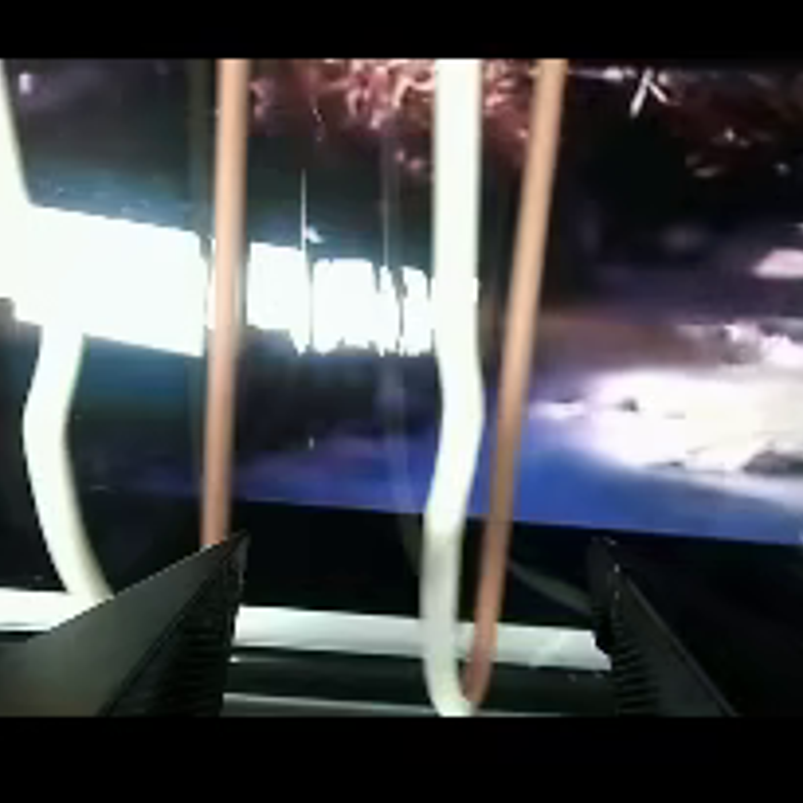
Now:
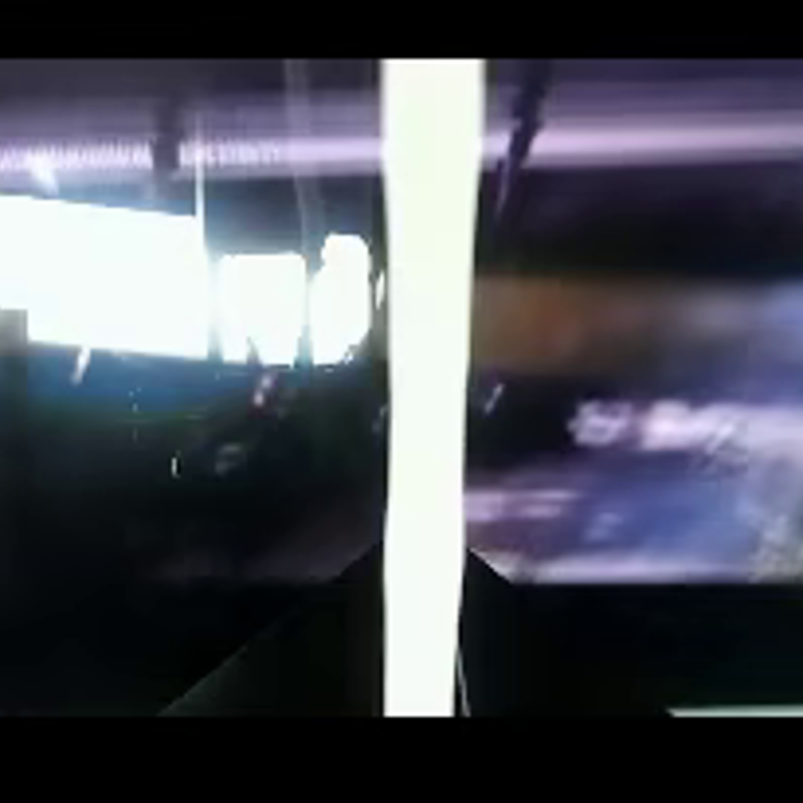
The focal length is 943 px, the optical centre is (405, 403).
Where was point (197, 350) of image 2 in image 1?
[391, 346]
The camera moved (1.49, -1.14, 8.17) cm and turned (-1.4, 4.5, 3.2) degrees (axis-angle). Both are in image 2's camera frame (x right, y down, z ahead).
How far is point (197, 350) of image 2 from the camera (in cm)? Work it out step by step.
In image 1: (391, 346)
Lens distortion: small
Corrected for the turn = (391, 346) rotated by (1.4, -4.5, -3.2) degrees = (313, 325)
Disparity in x = 313 - 197 = 116 px
Pixels from centre = 313 - 405 = -92 px
Depth = (focal length · move right - pixels from centre · move ahead) / disparity = (943 · 1.49 - (-92) · 8.17) / 116 = (1405.07 - (-751.64)) / 116 = 2156.71 / 116 = 18.6 cm
